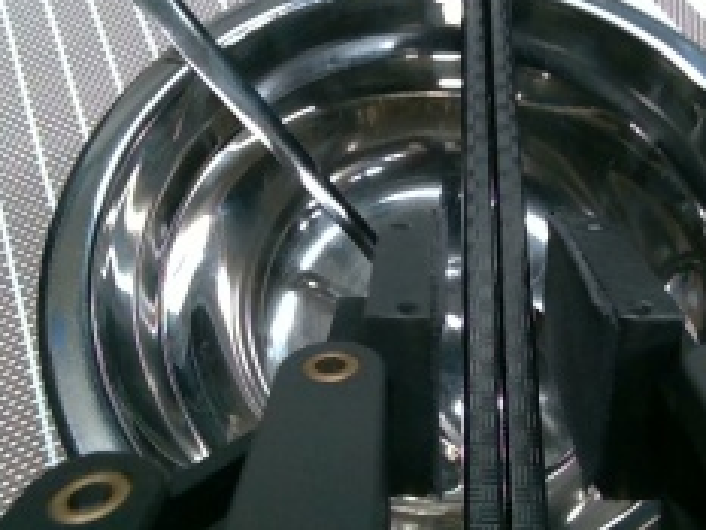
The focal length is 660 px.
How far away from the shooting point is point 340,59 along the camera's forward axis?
0.149 meters

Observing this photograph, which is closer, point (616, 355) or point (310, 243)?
point (616, 355)

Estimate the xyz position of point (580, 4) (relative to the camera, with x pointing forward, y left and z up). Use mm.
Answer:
(137, -50, 57)

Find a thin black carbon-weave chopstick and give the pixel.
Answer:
[489, 168]

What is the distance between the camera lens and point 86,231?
120 millimetres

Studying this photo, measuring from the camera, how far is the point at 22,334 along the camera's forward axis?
0.170 m

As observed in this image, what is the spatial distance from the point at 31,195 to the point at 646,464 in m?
0.171

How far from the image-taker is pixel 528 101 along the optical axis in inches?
6.04

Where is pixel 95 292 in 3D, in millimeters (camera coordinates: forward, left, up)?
(116, 42, -4)

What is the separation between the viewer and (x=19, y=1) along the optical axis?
8.75 inches

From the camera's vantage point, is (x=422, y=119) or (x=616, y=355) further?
(x=422, y=119)

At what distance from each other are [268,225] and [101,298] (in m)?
0.044

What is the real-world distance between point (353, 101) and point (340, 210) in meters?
0.036

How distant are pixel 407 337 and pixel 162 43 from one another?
0.552 feet

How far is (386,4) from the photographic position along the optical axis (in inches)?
5.68

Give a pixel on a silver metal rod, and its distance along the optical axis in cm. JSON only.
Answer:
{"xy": [198, 31], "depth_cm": 13.3}

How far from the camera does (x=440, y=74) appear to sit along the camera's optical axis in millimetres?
153

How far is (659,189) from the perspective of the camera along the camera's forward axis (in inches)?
5.45

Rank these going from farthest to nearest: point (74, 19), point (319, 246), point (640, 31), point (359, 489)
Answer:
point (74, 19)
point (319, 246)
point (640, 31)
point (359, 489)
